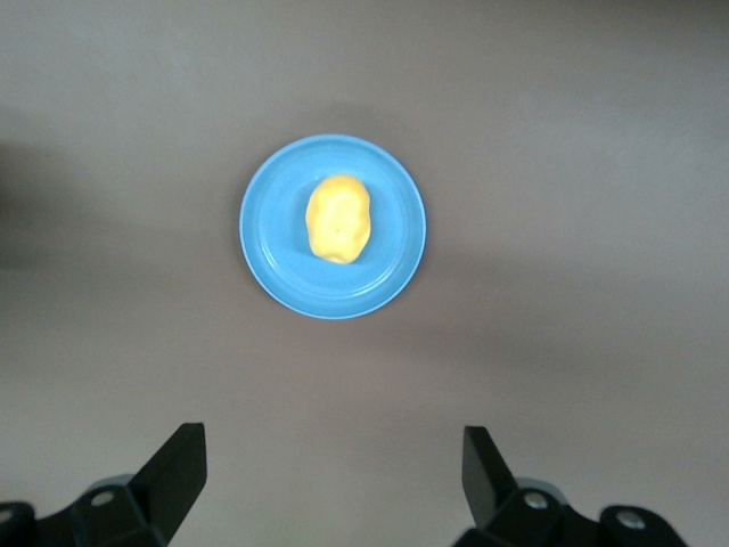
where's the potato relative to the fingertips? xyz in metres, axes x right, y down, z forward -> (-0.018, -0.115, 0.274)
